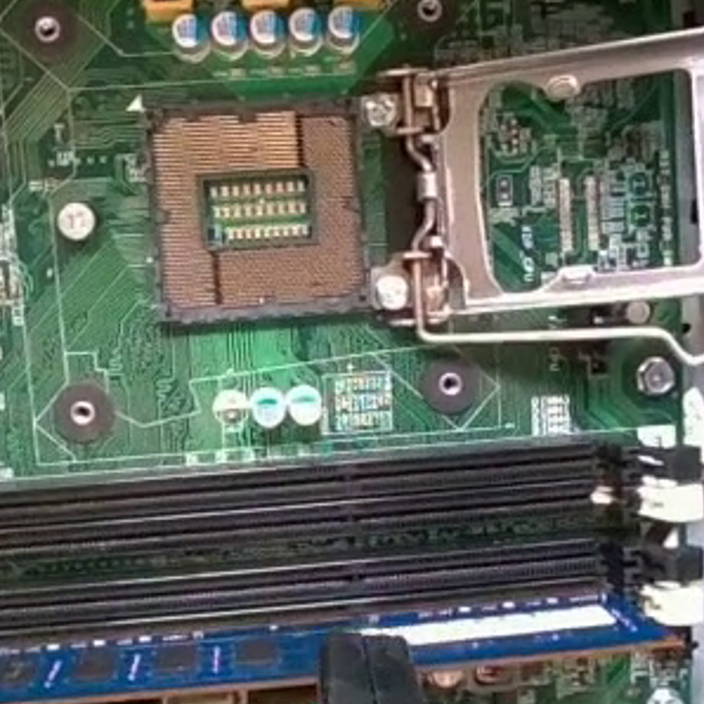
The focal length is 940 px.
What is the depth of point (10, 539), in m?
0.185
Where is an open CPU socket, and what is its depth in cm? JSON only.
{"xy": [258, 213], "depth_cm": 18.6}
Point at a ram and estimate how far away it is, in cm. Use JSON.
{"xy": [249, 662], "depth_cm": 17.7}
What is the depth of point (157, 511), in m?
0.187
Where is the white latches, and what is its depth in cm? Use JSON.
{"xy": [669, 601], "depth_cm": 18.3}
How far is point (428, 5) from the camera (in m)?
0.184
